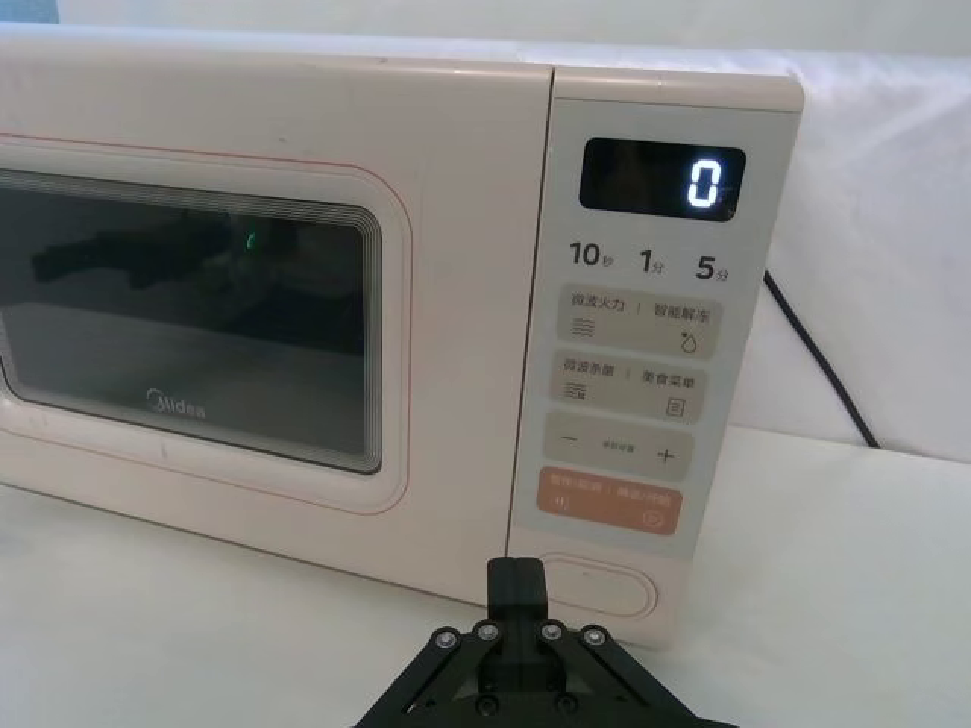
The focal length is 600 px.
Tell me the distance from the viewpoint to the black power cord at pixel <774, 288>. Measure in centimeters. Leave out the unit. 48.9
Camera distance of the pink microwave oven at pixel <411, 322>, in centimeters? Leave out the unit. 24.8
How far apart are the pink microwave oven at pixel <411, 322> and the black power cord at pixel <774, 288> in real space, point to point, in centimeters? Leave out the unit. 36.2
